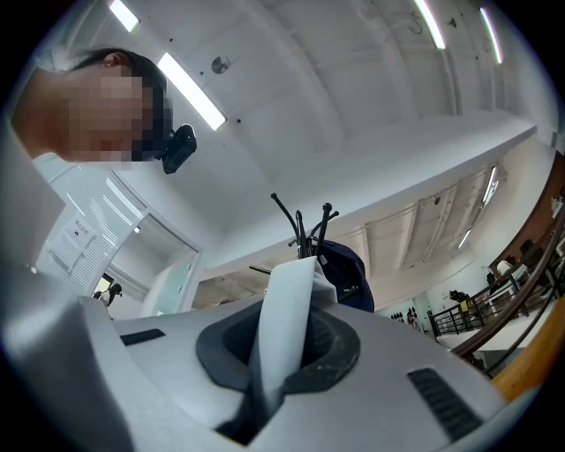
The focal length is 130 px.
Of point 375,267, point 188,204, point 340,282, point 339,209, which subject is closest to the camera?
point 340,282

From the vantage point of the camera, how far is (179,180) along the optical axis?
189.3 cm

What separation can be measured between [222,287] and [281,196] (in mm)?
4422

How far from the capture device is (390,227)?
3.261m

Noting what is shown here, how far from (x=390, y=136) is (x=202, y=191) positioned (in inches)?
132.87

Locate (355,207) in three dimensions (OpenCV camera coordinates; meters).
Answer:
(0.636, -0.177, 1.100)

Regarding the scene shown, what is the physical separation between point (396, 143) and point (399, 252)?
445.1cm

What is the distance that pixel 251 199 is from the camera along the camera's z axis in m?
2.498

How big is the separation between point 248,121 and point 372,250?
191.09 inches

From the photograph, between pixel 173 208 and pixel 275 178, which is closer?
pixel 173 208

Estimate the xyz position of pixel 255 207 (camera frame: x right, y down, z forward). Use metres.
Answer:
(-0.478, -0.352, 2.228)

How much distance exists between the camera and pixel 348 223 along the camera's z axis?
1.149 meters

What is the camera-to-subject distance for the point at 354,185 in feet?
4.253

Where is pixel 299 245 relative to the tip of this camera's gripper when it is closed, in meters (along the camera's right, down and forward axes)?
(0.061, 0.008, 0.340)

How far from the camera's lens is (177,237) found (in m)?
1.549

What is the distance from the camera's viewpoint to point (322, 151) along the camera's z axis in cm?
217.1

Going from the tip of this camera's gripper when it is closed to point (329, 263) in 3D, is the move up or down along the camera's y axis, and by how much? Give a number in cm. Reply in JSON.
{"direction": "down", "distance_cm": 6.3}

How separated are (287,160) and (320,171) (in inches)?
29.63

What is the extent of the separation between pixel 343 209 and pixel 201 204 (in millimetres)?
2268

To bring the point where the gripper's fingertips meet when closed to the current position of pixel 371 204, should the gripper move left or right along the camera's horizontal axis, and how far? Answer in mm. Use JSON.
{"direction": "right", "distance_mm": 760}

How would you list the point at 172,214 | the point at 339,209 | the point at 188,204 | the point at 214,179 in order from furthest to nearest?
the point at 214,179 > the point at 188,204 > the point at 172,214 > the point at 339,209

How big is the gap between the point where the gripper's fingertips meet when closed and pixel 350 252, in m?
0.328

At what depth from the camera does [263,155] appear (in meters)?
2.213

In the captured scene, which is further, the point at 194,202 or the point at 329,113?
the point at 194,202

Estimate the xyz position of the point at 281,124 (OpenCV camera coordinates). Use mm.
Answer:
(-41, -1682, 1873)

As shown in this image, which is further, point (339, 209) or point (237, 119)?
point (237, 119)

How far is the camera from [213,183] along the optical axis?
2.388 metres
